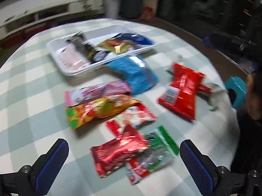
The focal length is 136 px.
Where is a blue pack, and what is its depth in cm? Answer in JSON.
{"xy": [137, 72], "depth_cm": 26.5}
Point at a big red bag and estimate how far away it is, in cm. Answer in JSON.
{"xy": [183, 89], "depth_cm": 23.6}
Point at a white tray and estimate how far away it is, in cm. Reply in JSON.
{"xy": [67, 70], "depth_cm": 25.3}
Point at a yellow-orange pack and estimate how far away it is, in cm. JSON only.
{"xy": [97, 110], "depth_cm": 20.5}
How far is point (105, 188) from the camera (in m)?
0.15
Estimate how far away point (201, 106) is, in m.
0.26
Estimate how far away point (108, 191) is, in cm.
14.8
